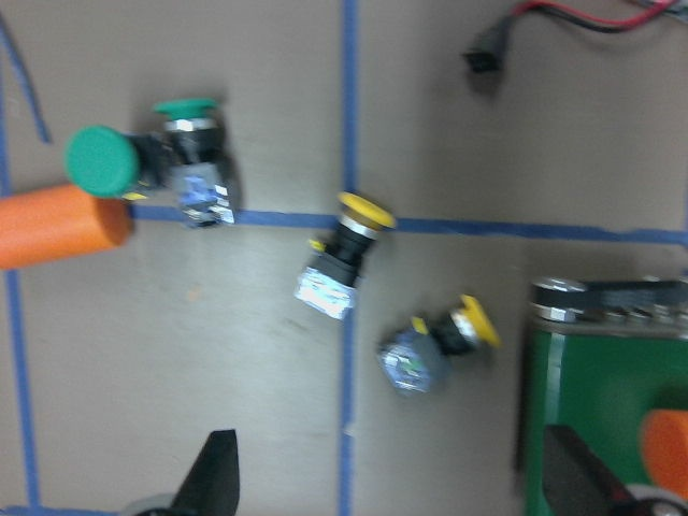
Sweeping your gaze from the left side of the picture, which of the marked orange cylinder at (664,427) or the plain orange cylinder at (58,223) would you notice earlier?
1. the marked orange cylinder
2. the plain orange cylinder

2. the plain orange cylinder

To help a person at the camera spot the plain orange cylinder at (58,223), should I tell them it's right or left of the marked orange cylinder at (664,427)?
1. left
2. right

1. left

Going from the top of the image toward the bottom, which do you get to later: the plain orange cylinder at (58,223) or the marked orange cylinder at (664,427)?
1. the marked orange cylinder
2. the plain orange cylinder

1. the marked orange cylinder

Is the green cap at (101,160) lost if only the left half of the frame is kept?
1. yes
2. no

2. no

